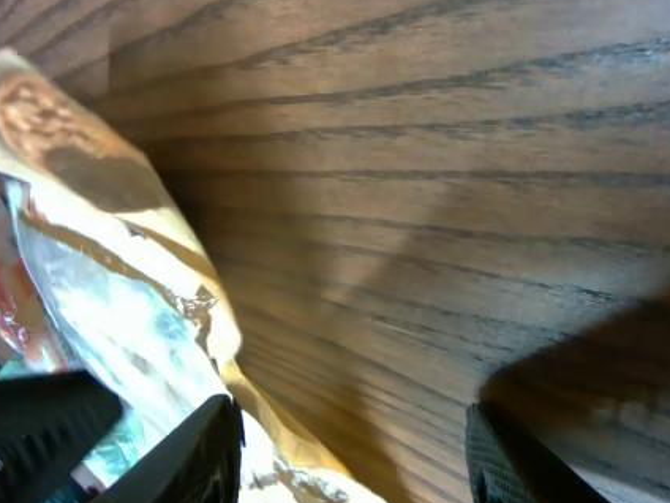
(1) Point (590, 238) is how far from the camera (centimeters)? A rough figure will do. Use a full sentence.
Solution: Point (590, 238) sits 7 centimeters from the camera.
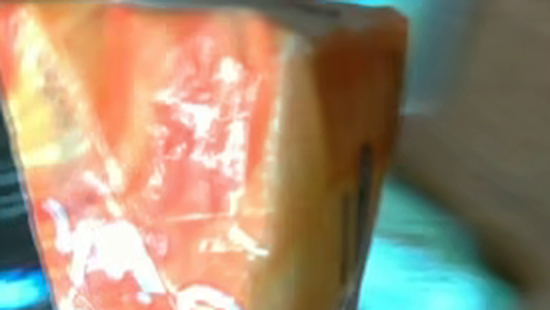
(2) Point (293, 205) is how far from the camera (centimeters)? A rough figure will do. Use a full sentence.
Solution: Point (293, 205) sits 7 centimeters from the camera.
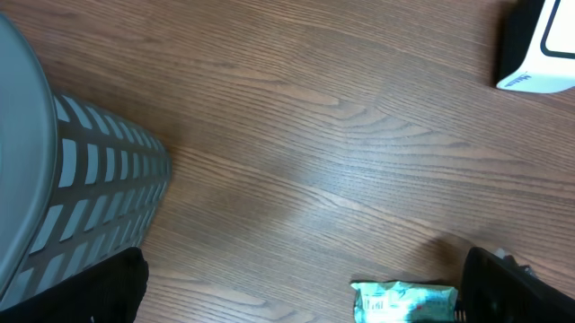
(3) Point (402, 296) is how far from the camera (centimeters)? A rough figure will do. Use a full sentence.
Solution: Point (402, 296) sits 37 centimeters from the camera.
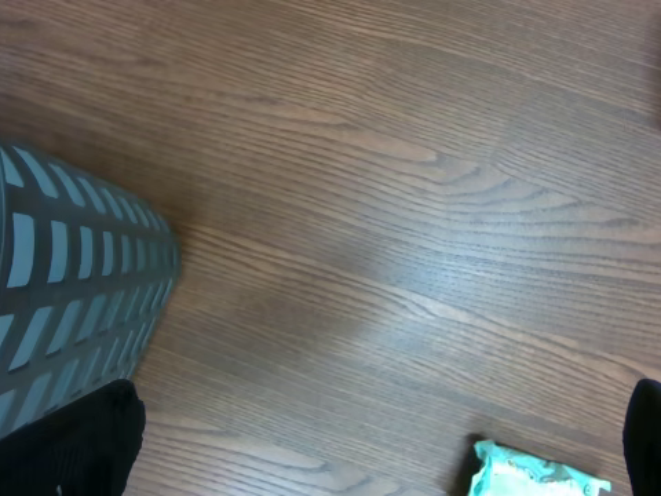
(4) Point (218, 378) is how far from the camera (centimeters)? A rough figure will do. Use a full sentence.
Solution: Point (218, 378) sits 39 centimeters from the camera.
